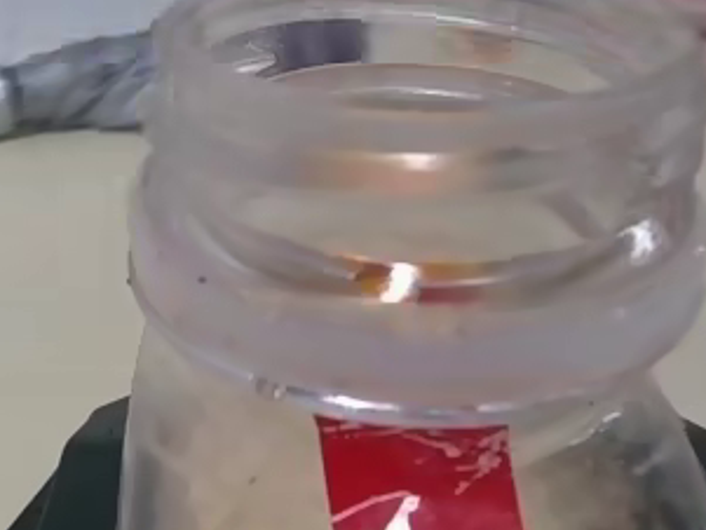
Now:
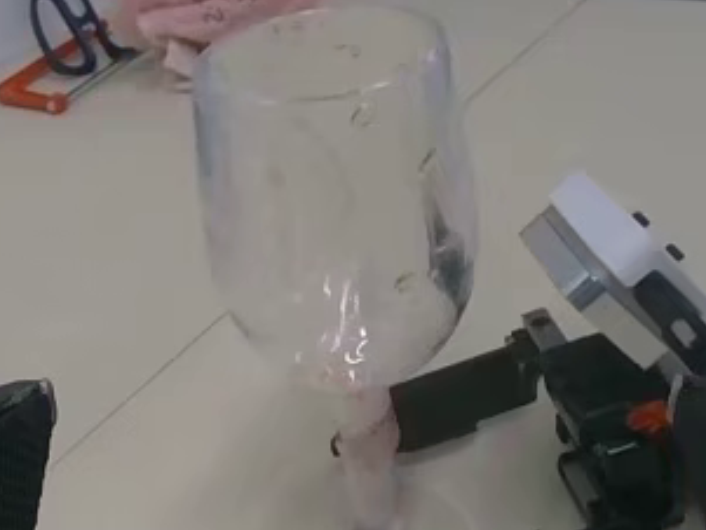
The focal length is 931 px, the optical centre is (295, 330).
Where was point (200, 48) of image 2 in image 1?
[687, 30]
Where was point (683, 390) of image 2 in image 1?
on the gripper
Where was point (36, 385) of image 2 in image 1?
on the gripper
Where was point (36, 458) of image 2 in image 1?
on the gripper
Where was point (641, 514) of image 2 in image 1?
out of view
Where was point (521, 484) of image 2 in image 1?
out of view
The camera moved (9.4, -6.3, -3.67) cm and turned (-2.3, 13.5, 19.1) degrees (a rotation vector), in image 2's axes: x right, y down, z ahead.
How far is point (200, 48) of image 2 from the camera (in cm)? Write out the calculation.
Same point in image 1: (687, 30)
Lens distortion: small
Corrected for the turn = (687, 30) rotated by (2.3, -13.5, -19.1) degrees = (338, -66)
Parallax in x = 338 - 200 = 138 px
Pixels from centre = 338 - 295 = 43 px
Depth = (focal length * move right - pixels from centre * move ahead) / parallax = (931 * 9.4 - 43 * (-3.67)) / 138 = (8751.4 - (-157.81)) / 138 = 8909.21 / 138 = 64.6 cm
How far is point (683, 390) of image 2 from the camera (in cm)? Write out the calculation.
Same point in image 1: it moves with the camera, so can't triangulate
Estimated depth ~ 10.3 cm
